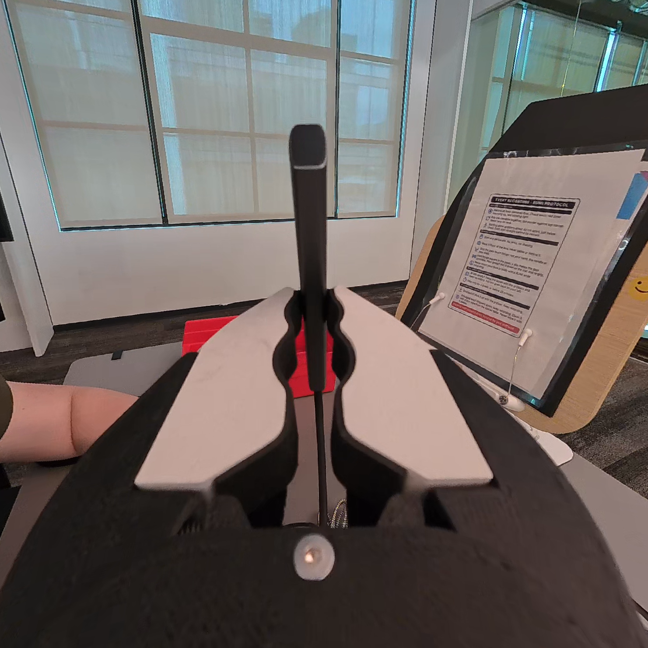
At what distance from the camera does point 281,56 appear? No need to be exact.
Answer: about 276 cm
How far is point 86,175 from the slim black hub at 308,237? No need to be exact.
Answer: about 313 cm
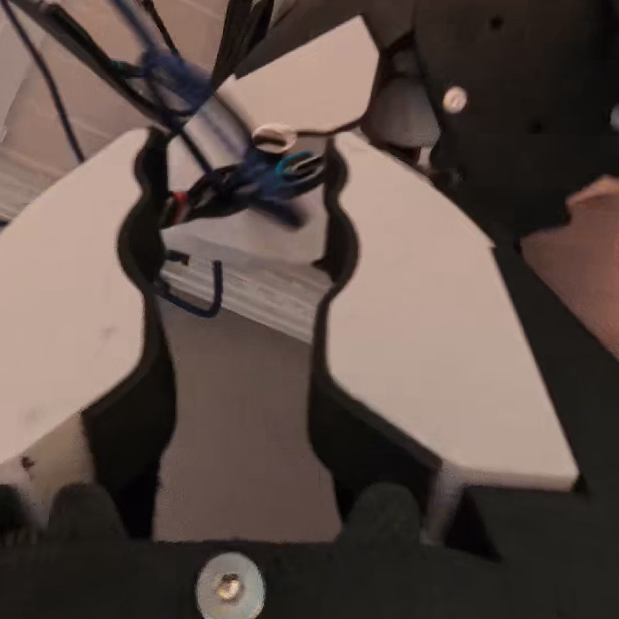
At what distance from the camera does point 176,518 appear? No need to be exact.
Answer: about 45 cm
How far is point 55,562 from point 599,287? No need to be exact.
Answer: about 37 cm
